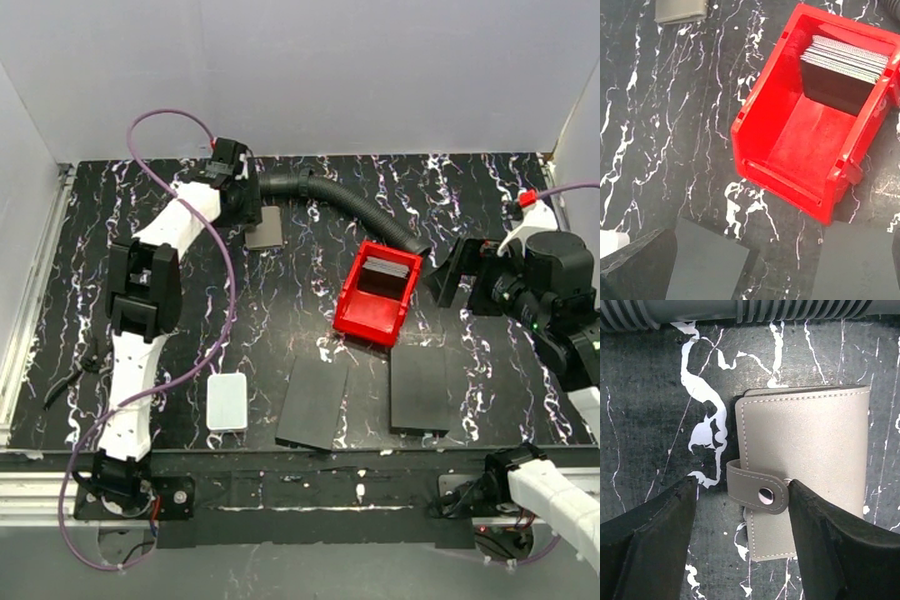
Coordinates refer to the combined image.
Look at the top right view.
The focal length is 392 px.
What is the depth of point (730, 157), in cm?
47.2
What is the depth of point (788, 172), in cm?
43.8
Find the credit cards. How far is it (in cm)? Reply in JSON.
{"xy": [847, 58], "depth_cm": 37.8}
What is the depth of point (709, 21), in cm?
51.2
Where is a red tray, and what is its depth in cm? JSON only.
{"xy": [784, 142], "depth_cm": 44.5}
